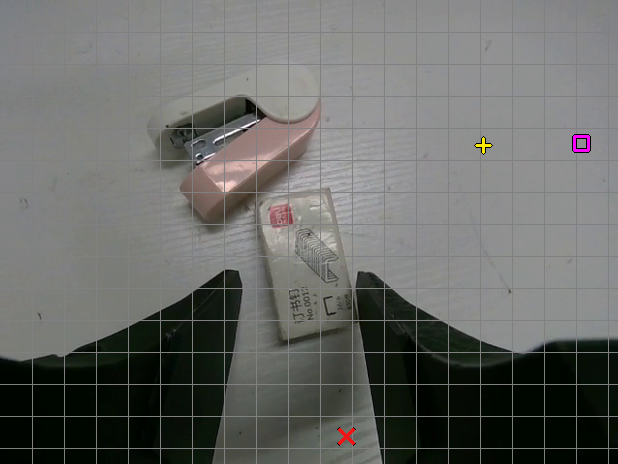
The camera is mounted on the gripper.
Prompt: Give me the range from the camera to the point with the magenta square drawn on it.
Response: 19.3 cm

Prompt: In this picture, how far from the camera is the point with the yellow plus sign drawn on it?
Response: 18.3 cm

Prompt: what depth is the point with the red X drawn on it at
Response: 14.9 cm

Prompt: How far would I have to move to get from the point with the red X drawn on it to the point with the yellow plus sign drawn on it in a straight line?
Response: 14.6 cm

